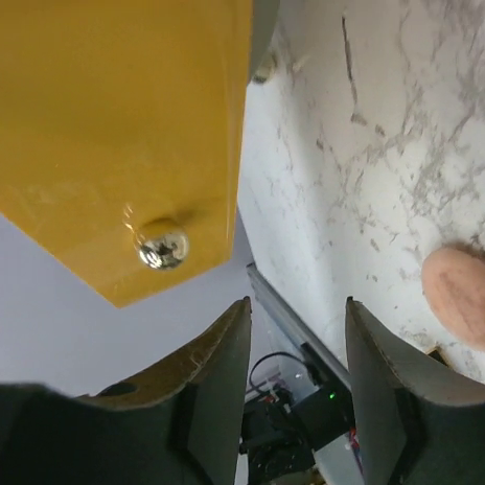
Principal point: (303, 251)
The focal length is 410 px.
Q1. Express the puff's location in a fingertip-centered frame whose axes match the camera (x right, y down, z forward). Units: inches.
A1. (3.4, 0.1, 2.3)

